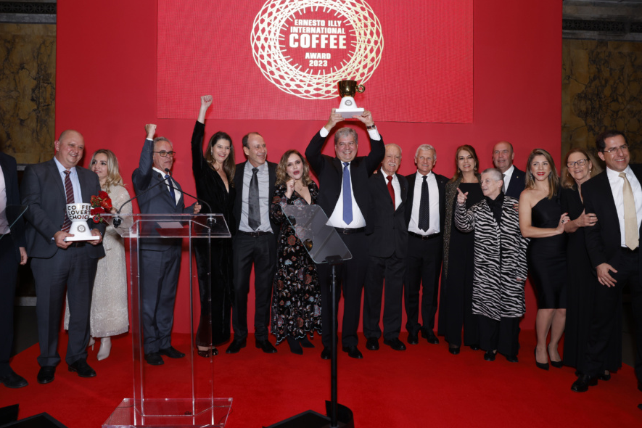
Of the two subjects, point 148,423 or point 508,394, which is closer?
point 148,423

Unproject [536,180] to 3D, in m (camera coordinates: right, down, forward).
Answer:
(1.83, -0.28, 3.93)

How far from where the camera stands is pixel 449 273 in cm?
435

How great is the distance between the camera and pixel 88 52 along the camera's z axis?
4793 millimetres

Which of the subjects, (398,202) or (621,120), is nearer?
(398,202)

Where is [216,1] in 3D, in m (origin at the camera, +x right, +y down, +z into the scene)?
(-1.08, -2.20, 4.84)

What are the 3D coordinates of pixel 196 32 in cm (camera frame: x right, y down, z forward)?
(-129, -188, 484)

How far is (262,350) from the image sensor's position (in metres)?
4.31

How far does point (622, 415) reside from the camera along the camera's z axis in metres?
3.04

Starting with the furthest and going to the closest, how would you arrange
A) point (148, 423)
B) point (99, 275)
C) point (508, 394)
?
point (99, 275)
point (508, 394)
point (148, 423)

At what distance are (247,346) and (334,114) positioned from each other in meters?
2.30

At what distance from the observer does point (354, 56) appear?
4.95m

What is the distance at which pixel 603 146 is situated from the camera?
3491mm

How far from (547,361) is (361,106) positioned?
9.81ft

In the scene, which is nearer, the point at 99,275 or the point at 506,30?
the point at 99,275

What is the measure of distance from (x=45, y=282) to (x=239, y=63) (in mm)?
2753

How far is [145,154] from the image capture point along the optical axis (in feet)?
12.9

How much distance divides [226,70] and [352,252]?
2.34 meters

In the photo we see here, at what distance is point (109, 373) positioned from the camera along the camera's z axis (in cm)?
374

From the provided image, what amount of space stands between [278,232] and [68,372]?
2060 mm

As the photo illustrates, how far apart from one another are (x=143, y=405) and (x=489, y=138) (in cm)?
419

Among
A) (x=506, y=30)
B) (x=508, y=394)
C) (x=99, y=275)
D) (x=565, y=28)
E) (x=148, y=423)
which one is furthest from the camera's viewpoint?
(x=565, y=28)

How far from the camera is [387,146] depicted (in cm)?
455
